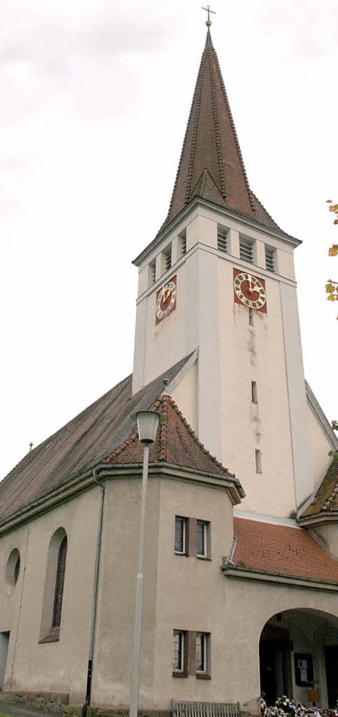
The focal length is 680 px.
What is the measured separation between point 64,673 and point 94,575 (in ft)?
8.22

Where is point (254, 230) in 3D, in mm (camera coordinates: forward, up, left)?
(24578, 4625, -3106)

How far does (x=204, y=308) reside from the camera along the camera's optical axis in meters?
21.4

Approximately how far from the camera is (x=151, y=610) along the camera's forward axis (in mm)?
14227

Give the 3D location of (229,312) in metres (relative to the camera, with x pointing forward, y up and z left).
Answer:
(21.83, 1.48, -1.96)

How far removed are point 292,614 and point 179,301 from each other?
10426 millimetres

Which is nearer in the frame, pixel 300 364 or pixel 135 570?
pixel 135 570

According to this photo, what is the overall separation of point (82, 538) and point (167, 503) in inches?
100

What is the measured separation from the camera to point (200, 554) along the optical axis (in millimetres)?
15664

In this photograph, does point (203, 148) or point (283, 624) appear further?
point (203, 148)

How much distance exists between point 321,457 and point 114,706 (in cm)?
1074

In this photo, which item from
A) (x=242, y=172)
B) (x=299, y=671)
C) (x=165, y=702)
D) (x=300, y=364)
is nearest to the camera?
(x=165, y=702)

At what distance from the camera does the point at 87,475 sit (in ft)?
53.3

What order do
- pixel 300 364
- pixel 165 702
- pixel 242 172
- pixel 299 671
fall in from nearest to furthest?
pixel 165 702
pixel 299 671
pixel 300 364
pixel 242 172

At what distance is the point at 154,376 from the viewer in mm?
23000

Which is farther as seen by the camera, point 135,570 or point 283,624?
point 283,624

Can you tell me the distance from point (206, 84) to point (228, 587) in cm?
2386

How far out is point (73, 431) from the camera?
28.6 meters

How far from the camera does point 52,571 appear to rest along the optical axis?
61.4ft

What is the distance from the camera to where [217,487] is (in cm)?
1652

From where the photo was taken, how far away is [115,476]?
51.8ft

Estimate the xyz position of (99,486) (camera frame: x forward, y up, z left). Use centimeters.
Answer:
(1612, -305, 165)

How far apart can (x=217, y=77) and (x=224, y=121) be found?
11.5 feet
